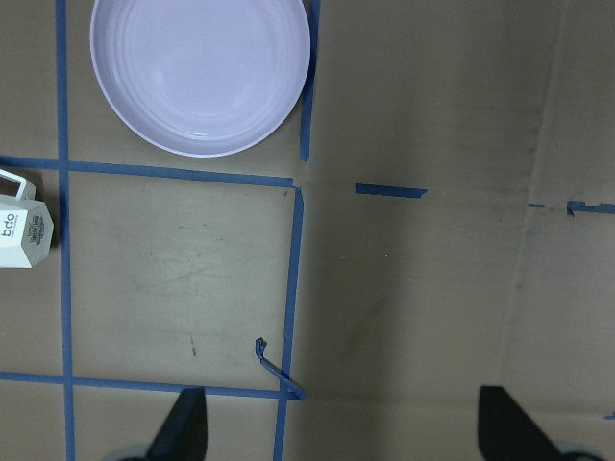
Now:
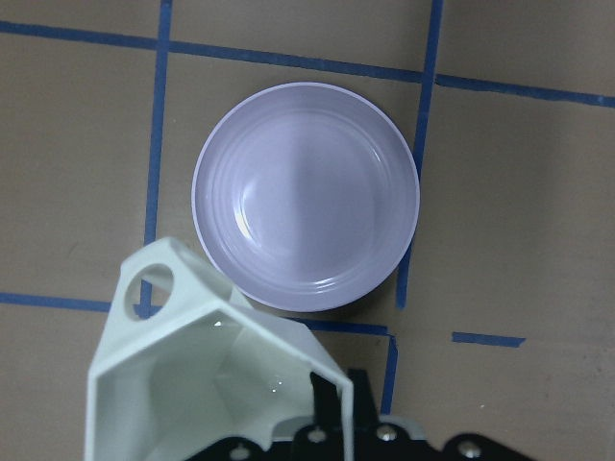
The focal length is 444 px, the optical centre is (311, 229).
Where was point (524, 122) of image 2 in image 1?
out of view
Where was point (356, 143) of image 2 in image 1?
out of view
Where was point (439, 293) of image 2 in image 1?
[340, 145]
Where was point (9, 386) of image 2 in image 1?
out of view
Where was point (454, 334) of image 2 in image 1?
[356, 186]
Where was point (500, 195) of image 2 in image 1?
[396, 45]
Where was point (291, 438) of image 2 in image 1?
on the gripper
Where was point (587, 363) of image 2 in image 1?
[488, 214]
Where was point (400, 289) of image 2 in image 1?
[302, 142]
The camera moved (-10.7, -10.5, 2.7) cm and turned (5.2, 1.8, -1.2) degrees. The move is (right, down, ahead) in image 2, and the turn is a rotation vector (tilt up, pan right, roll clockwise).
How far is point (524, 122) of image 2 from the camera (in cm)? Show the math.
Same point in image 1: out of view, so can't triangulate
Depth ~ 41.4 cm
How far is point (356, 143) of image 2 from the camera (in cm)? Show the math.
Same point in image 1: out of view, so can't triangulate
Depth ~ 39.9 cm
